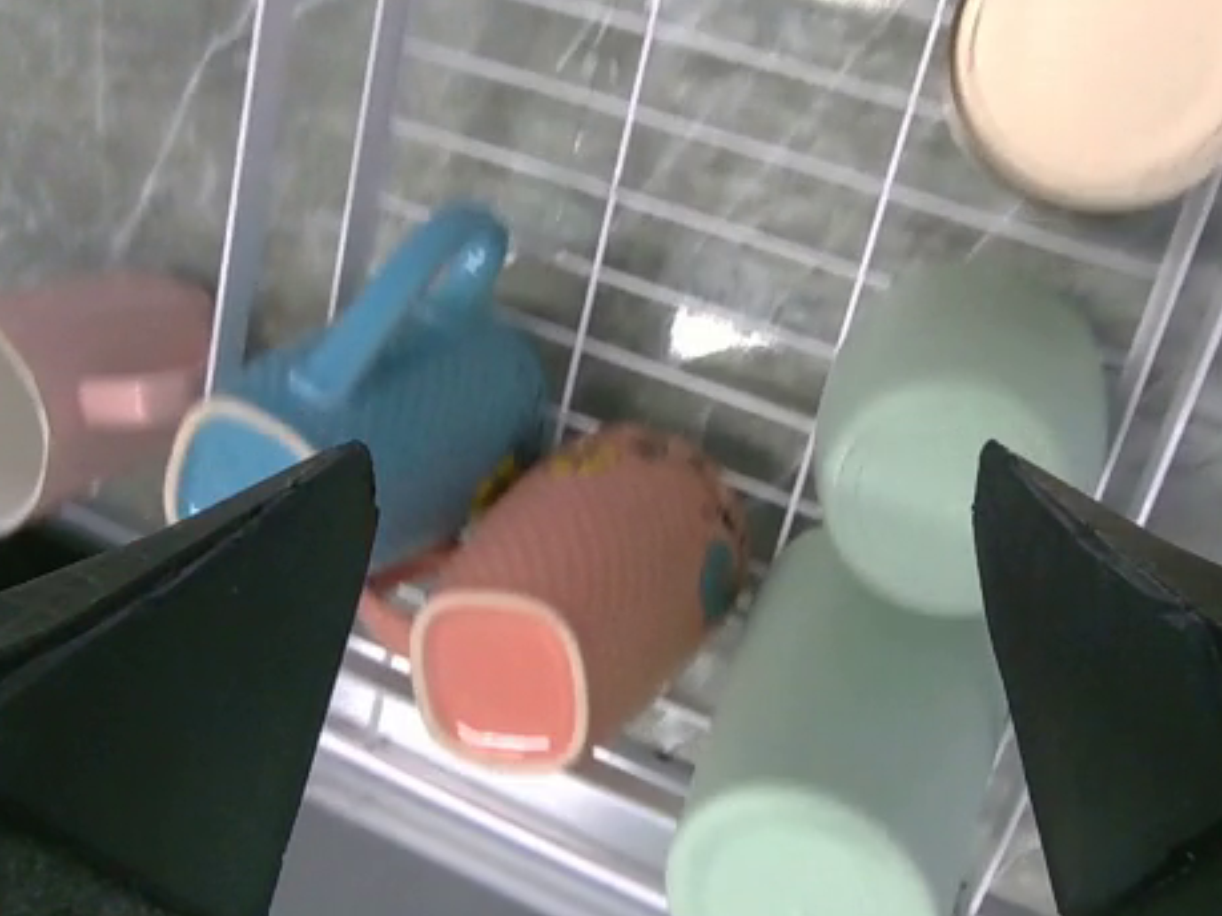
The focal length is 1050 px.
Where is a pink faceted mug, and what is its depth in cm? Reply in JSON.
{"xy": [605, 568], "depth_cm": 27.4}
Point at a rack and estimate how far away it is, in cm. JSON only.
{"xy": [698, 54], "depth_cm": 36.8}
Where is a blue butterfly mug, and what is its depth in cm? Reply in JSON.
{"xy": [421, 376], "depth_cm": 30.6}
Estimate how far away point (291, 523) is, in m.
0.122
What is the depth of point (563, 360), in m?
0.406
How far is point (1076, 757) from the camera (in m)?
0.107
